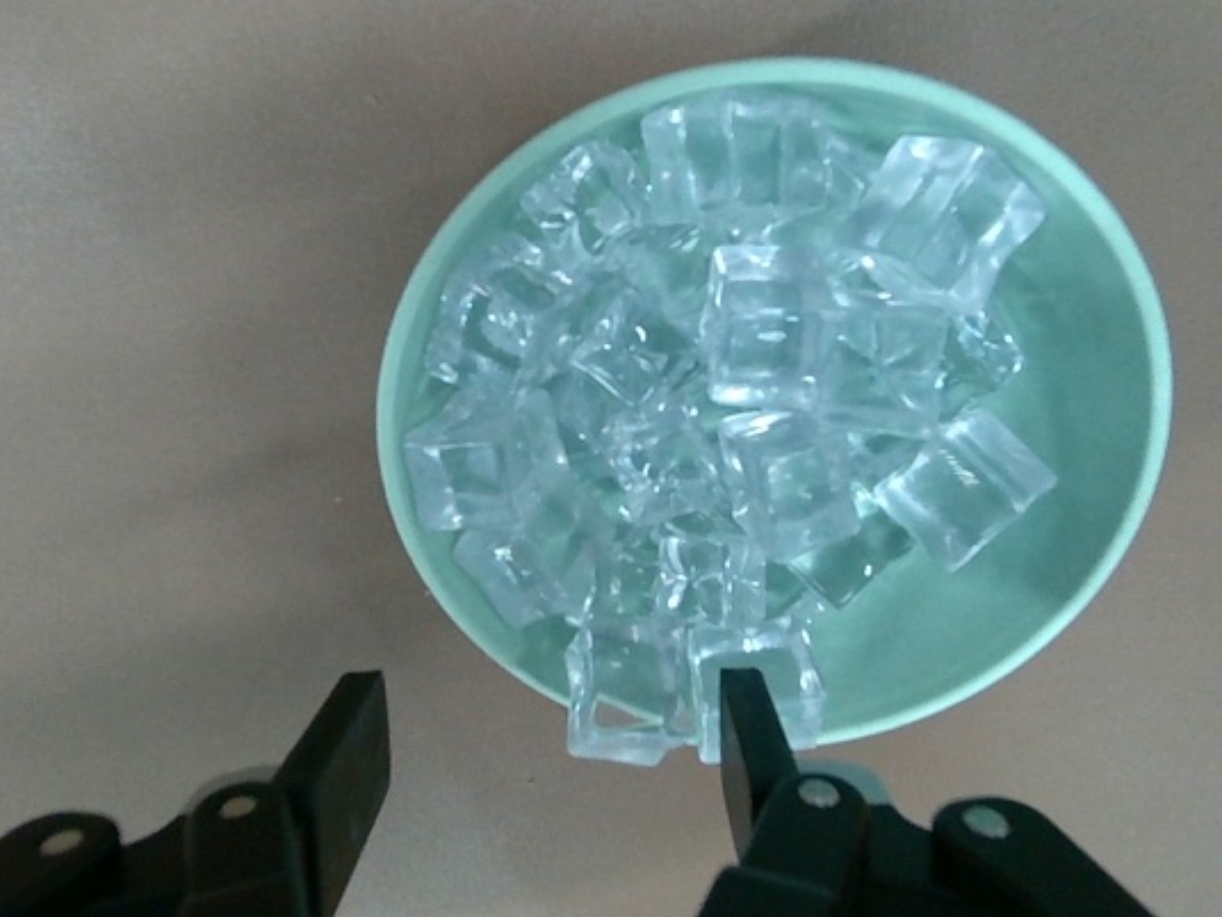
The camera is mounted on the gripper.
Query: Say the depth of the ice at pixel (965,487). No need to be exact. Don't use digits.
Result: one hundred sixty-seven millimetres
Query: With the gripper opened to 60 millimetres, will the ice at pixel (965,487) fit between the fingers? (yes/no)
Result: yes
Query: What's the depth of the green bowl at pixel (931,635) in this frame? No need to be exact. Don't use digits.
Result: one hundred seventy-one millimetres
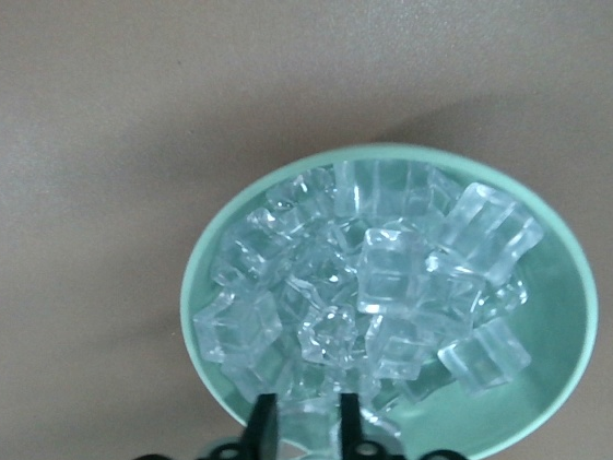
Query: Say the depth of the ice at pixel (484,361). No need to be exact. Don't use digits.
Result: one hundred fifty-one millimetres
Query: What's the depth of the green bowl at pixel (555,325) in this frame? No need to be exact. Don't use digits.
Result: one hundred forty millimetres
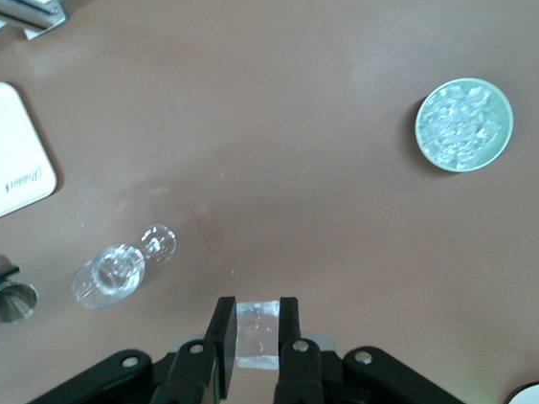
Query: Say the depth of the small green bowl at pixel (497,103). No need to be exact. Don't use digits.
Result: five hundred thirty-eight millimetres
